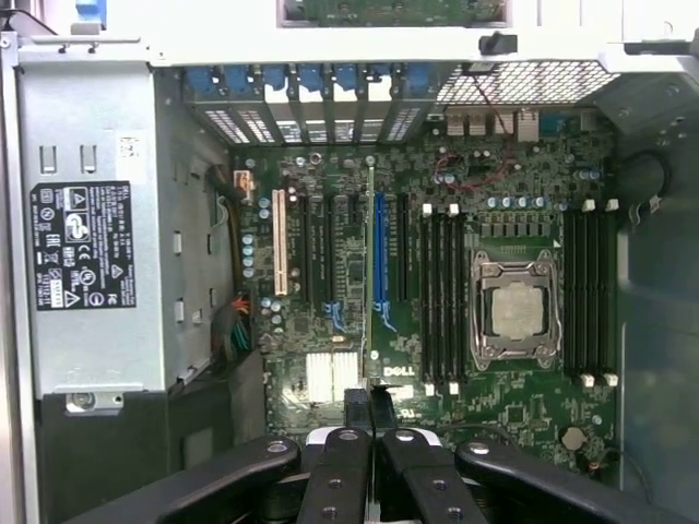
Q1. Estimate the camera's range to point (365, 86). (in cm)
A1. Looks like 25 centimetres.

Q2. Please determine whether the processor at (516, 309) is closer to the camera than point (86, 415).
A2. No.

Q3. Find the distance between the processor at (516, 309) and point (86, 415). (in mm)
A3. Close to 314 millimetres.

